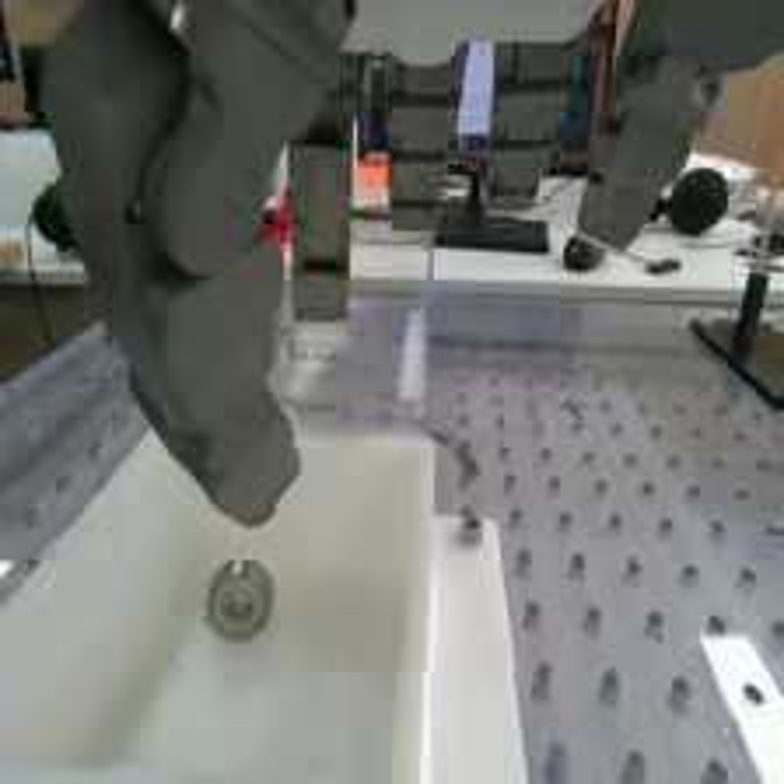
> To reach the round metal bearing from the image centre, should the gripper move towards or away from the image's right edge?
Away from.
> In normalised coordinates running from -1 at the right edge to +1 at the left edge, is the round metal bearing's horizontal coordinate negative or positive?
Positive.
